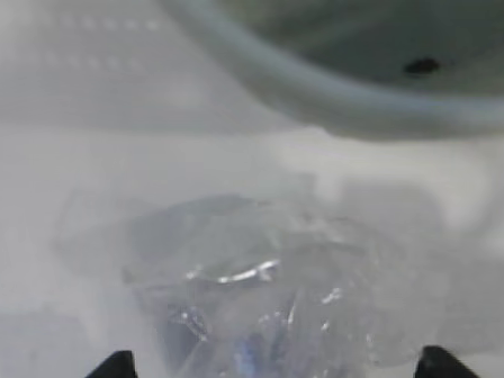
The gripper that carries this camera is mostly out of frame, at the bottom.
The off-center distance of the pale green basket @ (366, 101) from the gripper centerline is 2.3 centimetres to the right.
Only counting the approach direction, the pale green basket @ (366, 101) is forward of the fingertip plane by 3.4 centimetres.
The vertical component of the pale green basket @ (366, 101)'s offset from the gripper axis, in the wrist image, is 5.1 centimetres up.
